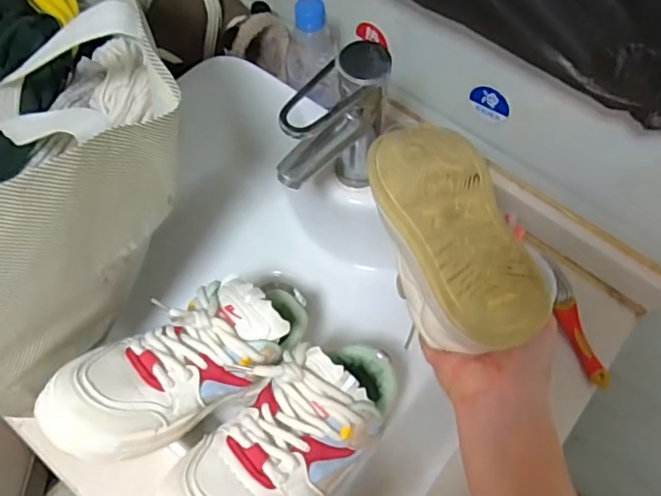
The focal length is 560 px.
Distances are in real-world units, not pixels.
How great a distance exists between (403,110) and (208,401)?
18.30 inches

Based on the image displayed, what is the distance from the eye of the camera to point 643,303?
667 mm

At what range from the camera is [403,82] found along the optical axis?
0.716m

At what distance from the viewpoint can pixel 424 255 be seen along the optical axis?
1.286ft

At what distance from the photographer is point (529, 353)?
38.1 centimetres

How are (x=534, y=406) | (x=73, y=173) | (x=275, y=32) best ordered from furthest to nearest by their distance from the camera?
1. (x=275, y=32)
2. (x=534, y=406)
3. (x=73, y=173)

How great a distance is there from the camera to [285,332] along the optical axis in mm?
474

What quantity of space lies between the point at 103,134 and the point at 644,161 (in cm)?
50.5

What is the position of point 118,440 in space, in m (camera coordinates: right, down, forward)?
(-0.154, 0.140, 0.410)

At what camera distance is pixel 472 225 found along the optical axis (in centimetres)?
41.3

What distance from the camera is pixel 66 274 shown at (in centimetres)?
39.5

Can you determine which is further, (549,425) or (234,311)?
(234,311)

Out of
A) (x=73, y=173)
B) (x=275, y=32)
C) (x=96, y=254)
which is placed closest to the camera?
(x=73, y=173)

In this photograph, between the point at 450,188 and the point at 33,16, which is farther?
the point at 33,16

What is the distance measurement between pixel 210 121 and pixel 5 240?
1.338 ft

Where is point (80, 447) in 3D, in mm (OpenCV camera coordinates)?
(-177, 141, 399)

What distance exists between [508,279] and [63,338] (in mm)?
337

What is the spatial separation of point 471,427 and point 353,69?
297mm

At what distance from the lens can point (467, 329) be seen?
0.369 meters

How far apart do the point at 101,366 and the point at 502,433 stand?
29.5 cm

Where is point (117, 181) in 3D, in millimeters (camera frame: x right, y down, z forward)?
(-144, -45, 381)

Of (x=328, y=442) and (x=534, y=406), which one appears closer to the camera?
(x=534, y=406)

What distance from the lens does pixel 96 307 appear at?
45.1cm
